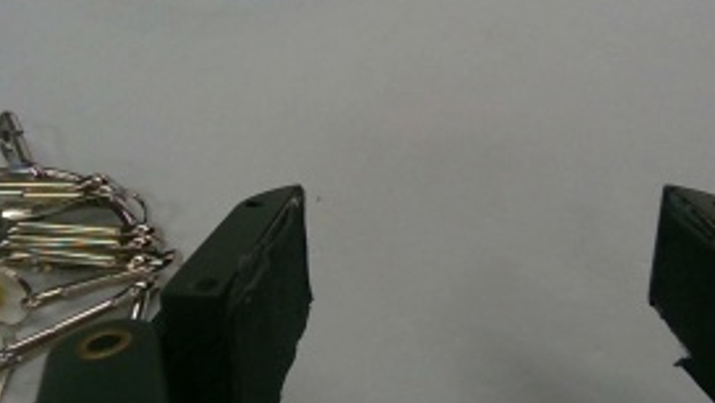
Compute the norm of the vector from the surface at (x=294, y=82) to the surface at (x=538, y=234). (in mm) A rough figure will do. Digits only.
98
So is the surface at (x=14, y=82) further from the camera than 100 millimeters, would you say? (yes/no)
Yes.
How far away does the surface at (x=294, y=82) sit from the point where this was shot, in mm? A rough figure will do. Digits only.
198
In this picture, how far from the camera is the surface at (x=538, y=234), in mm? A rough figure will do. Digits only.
150
